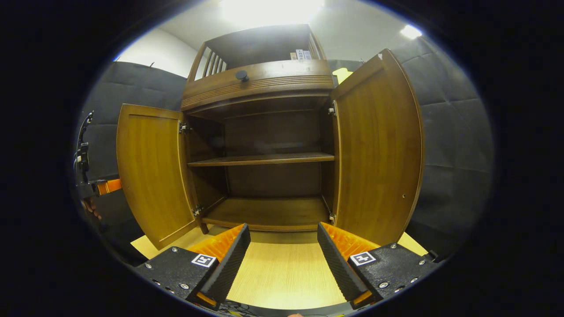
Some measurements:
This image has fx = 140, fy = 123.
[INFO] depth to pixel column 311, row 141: 68.7 cm
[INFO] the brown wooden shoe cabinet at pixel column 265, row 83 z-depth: 38.1 cm
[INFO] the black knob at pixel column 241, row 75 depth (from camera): 34.6 cm
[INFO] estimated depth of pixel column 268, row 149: 71.9 cm
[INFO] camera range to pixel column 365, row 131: 25.1 cm
